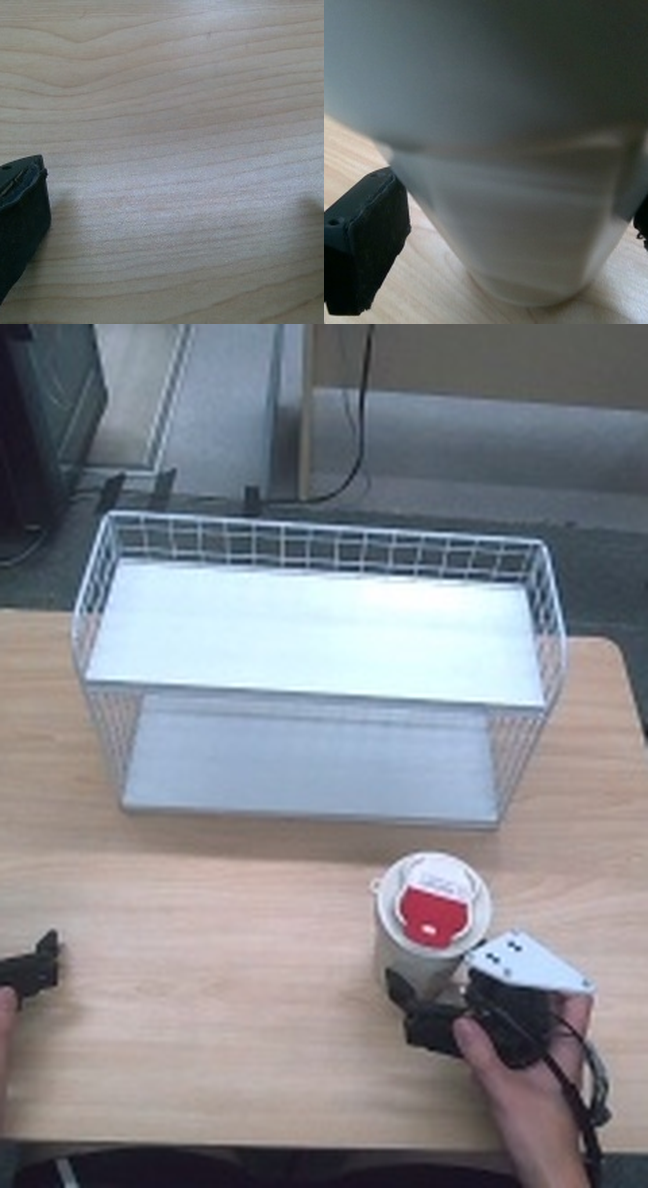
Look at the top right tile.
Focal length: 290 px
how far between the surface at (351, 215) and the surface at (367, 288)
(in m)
Approximately 0.018m.
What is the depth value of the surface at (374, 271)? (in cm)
Approximately 7.4cm.
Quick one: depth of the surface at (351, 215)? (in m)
Approximately 0.068m.
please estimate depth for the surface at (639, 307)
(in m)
Approximately 0.115m.
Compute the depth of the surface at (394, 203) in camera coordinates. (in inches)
Approximately 3.3in.
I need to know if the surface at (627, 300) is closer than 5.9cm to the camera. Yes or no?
No.
